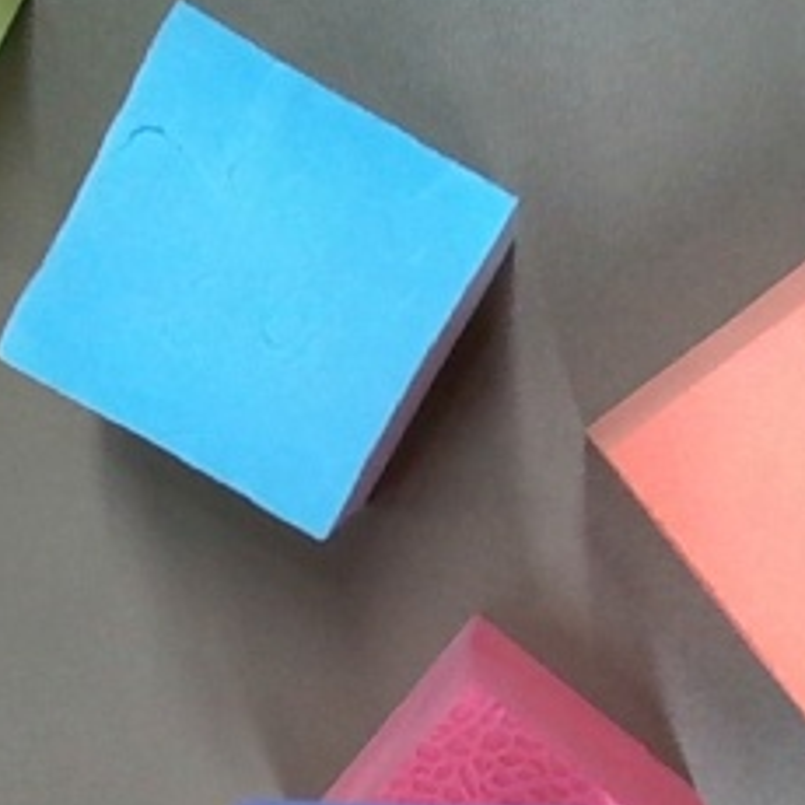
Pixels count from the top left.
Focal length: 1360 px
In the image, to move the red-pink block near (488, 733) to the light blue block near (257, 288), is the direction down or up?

up

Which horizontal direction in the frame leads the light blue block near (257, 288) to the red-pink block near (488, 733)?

right

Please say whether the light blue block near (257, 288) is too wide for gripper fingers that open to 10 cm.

no

